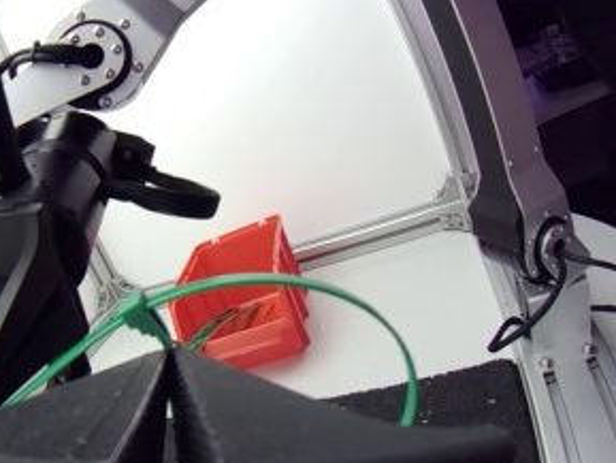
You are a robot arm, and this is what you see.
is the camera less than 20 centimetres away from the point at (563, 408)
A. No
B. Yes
A
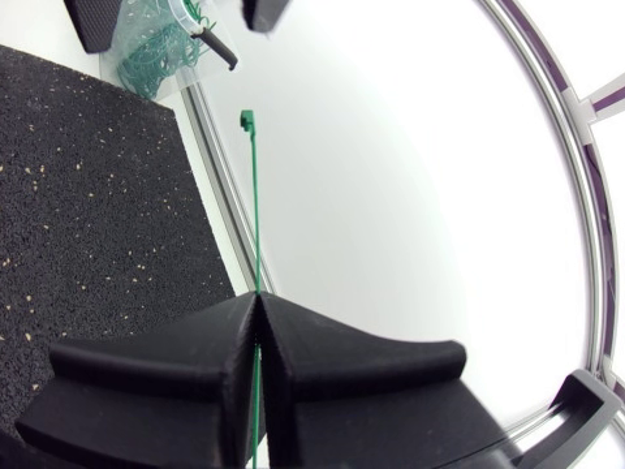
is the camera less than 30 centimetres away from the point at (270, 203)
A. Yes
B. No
B
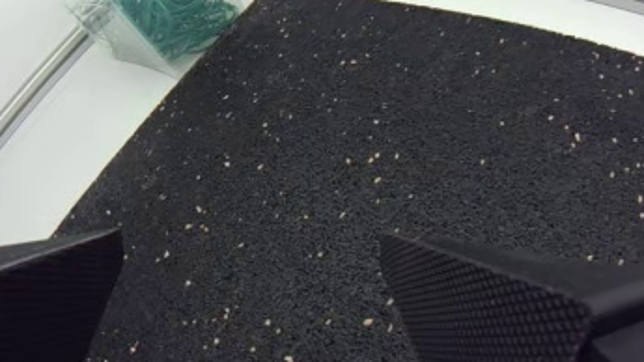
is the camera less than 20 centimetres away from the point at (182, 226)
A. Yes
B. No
B
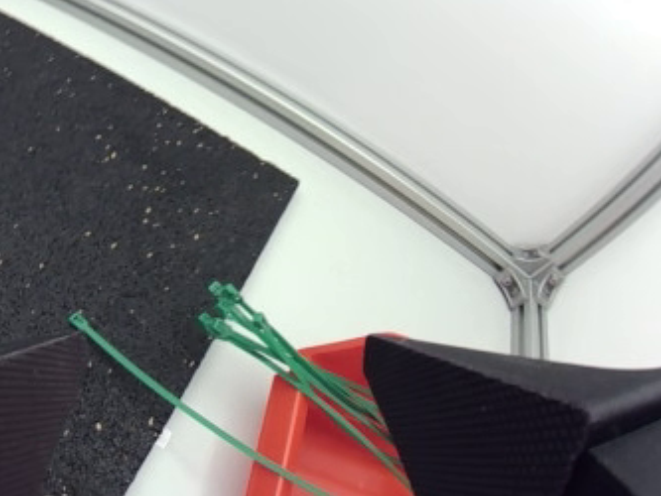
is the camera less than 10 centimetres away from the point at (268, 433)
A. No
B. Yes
A
